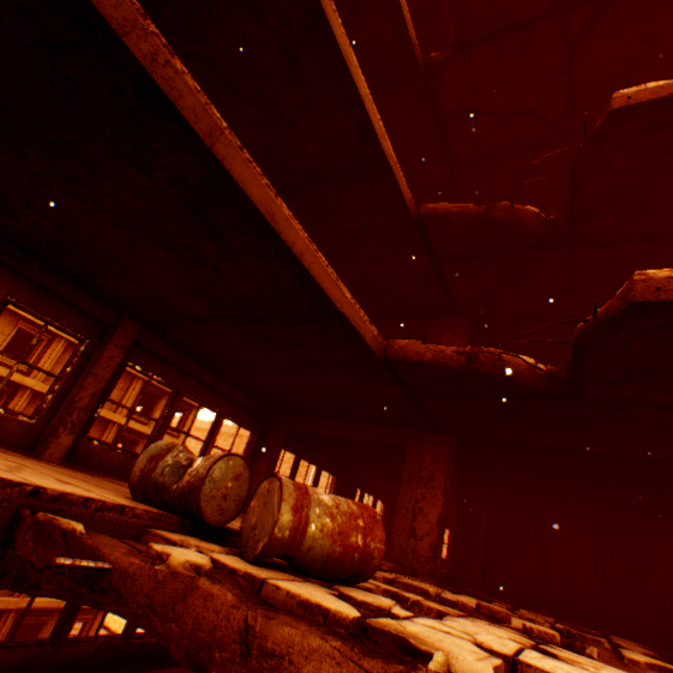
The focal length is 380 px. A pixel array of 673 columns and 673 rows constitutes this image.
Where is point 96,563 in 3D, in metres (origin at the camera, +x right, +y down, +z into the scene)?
(-1.16, 1.10, 1.94)

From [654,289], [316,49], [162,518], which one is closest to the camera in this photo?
[162,518]

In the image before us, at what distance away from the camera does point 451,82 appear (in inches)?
302

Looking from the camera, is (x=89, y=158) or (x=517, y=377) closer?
(x=89, y=158)

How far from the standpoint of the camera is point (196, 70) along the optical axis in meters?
5.80

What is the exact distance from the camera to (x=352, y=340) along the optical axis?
564 cm

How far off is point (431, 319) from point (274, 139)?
5862 mm

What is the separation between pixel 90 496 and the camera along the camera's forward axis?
8.13 feet

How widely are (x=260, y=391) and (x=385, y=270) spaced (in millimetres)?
4207

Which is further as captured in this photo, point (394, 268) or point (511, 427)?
point (394, 268)

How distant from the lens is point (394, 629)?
5.70 feet

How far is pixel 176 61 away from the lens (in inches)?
115

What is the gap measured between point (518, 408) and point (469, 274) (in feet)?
10.5

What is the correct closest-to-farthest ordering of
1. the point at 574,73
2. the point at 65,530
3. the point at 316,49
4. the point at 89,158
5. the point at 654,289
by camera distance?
the point at 65,530 → the point at 654,289 → the point at 89,158 → the point at 316,49 → the point at 574,73

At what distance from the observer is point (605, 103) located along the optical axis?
734 centimetres

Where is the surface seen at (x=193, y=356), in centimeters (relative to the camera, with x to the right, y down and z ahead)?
(-310, 43, 847)

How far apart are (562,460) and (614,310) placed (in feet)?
17.7

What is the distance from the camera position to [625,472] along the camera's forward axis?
7.48 metres

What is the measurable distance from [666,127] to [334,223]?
5371 millimetres

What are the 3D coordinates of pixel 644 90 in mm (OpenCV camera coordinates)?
(3901, -3112, 4652)

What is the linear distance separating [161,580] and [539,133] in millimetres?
9827

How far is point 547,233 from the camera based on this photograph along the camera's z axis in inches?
265

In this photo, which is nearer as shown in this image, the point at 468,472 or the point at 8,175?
the point at 8,175
